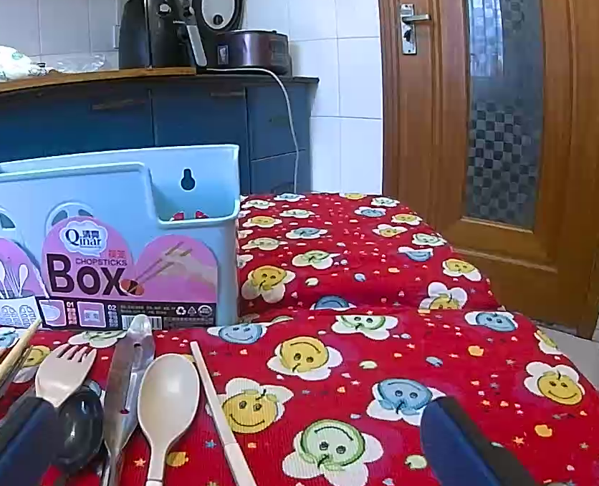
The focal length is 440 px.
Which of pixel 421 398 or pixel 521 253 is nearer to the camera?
pixel 421 398

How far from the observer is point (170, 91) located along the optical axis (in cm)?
100.6

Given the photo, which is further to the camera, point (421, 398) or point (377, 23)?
point (377, 23)

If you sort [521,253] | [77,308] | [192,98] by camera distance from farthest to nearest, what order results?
1. [521,253]
2. [192,98]
3. [77,308]

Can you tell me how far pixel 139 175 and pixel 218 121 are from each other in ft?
3.297

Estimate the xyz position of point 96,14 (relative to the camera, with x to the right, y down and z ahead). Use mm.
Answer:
(-667, -810, 1254)

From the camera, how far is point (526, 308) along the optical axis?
4.585ft

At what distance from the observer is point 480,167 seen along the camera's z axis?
4.473 ft

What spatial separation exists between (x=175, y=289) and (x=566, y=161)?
1368 mm

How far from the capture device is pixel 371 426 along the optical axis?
0.175 meters

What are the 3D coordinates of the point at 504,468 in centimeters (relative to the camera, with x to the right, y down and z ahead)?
(4.3, 4.4, 7.4)

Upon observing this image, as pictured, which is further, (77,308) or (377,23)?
(377,23)

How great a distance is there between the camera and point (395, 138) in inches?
57.81

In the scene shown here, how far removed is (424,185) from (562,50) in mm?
683

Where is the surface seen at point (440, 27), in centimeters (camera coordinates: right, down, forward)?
(48.0, -70.6, 127.2)

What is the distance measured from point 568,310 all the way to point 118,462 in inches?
61.32

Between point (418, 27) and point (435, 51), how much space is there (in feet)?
0.330

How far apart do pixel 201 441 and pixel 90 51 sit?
1.486m

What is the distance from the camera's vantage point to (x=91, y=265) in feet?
0.805

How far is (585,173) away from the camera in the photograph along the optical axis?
118.2 cm

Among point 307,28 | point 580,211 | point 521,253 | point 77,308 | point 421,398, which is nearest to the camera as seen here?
point 421,398

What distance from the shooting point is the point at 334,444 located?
165 millimetres

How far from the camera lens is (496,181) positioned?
1.350 metres
